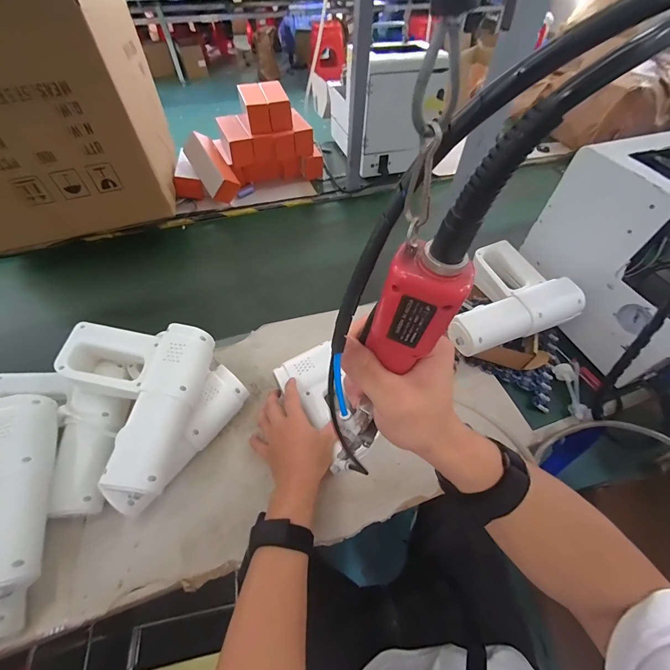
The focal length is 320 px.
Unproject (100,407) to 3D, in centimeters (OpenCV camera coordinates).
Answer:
(-32.7, 10.1, 45.1)

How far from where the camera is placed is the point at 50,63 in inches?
20.66

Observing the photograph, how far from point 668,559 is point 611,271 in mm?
619

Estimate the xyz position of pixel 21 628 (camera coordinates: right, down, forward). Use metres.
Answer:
(-0.343, 0.322, 0.354)

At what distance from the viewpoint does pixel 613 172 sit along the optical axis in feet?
1.498

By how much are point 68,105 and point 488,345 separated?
2.662ft

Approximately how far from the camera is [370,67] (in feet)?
2.356

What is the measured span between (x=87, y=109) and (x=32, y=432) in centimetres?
55.9

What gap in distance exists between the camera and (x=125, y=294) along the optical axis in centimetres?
79.3

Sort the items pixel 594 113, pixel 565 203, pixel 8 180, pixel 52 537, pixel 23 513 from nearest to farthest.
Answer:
pixel 23 513, pixel 52 537, pixel 565 203, pixel 8 180, pixel 594 113

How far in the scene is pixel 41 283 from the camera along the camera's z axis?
763mm

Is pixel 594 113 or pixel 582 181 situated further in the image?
pixel 594 113

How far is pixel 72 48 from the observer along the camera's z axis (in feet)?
1.718

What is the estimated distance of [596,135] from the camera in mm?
929

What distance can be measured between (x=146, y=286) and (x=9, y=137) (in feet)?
1.113

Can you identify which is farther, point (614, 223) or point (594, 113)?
point (594, 113)

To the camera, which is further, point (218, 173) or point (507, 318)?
point (218, 173)

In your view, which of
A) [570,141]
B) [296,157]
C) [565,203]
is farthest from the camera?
[570,141]

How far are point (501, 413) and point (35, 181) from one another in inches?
37.22

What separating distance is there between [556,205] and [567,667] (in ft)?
2.294

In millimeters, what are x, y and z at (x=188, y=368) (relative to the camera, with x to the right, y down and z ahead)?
(-192, 44, 423)

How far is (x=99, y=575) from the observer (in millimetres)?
392

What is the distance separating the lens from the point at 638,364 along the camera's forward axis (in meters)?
0.505
